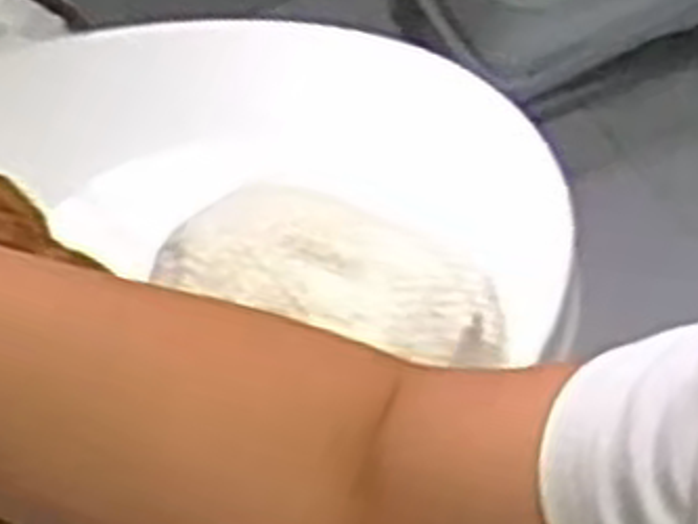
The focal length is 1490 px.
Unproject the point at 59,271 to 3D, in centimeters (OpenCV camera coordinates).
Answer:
(-7.6, 0.2, 38.9)

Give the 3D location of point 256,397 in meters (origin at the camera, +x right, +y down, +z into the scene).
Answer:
(-0.023, 0.034, 0.380)

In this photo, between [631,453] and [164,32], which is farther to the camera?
[164,32]

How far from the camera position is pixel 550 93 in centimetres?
134.8

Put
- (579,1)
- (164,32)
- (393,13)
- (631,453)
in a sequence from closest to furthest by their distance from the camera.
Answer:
(631,453), (164,32), (579,1), (393,13)

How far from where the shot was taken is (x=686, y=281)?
54.84 inches

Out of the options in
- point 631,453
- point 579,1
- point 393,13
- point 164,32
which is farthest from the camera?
point 393,13

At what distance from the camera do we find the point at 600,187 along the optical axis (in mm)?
1389

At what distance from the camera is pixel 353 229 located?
678mm

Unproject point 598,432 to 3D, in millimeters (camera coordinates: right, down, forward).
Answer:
(55, 38, 333)

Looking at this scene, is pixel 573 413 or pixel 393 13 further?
pixel 393 13

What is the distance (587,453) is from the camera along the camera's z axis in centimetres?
33.3

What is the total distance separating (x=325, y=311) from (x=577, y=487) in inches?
12.54

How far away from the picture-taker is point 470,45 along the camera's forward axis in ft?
4.248

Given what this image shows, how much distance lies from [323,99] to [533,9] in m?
0.467

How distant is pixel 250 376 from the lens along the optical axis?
383 mm

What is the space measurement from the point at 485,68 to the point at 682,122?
21.4cm

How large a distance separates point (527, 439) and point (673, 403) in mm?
63

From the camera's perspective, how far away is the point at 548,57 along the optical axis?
1305 millimetres

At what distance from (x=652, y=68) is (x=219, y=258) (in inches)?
33.20

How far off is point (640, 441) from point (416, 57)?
52.5 cm

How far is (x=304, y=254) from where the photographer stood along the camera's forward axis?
65.9cm
